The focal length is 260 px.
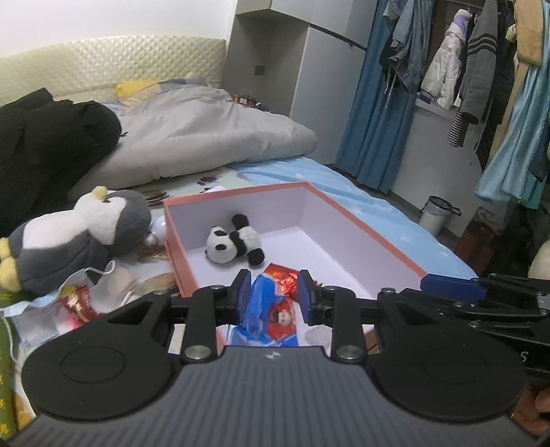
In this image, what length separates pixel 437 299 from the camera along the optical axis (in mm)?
139

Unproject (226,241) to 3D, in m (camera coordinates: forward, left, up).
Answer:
(0.442, 0.084, -0.043)

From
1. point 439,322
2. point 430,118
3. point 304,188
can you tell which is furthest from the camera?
point 430,118

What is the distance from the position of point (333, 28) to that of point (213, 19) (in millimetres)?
947

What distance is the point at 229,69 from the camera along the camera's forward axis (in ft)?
5.95

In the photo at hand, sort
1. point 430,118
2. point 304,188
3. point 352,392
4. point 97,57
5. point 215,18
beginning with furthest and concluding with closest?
1. point 430,118
2. point 215,18
3. point 97,57
4. point 304,188
5. point 352,392

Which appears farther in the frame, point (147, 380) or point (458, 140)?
point (458, 140)

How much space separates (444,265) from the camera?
57.4 centimetres

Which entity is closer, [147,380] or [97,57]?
[147,380]

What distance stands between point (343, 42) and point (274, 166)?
1.61 metres

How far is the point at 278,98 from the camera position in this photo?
194.5cm

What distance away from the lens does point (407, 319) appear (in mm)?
82

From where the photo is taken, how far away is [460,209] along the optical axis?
174.5 centimetres

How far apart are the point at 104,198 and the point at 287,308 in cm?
36.7

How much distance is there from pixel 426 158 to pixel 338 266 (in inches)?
77.21

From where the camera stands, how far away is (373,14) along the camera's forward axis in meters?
1.67

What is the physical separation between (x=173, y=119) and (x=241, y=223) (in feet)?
2.02

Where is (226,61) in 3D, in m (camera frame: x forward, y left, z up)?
(1.756, 0.386, 1.237)

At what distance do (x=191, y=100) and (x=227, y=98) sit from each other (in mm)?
320

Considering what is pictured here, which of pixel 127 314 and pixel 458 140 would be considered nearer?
pixel 127 314

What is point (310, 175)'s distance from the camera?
0.91m

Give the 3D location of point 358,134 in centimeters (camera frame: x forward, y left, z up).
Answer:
(228.1, -79.3, 78.4)

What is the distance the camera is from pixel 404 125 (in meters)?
1.92
